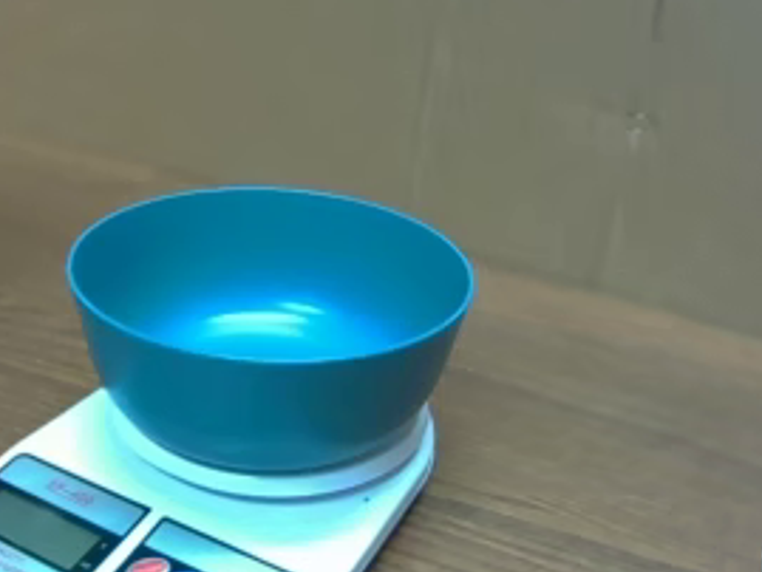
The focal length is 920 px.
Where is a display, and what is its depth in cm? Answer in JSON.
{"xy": [15, 519], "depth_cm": 35.1}
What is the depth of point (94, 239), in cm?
40.0
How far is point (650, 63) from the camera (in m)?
0.568
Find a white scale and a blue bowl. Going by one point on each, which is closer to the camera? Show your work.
White scale: pixel (174, 567), depth ~ 33.3 cm
Blue bowl: pixel (273, 298), depth ~ 46.1 cm
Depths: 33.3 < 46.1
Answer: white scale
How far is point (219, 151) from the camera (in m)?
0.757
